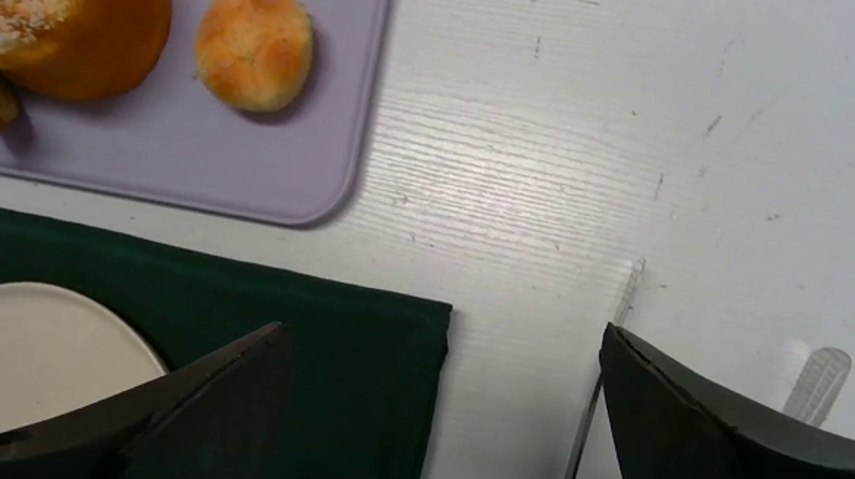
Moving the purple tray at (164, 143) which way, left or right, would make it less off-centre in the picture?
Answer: Right
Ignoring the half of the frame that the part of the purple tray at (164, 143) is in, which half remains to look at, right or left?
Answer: Right
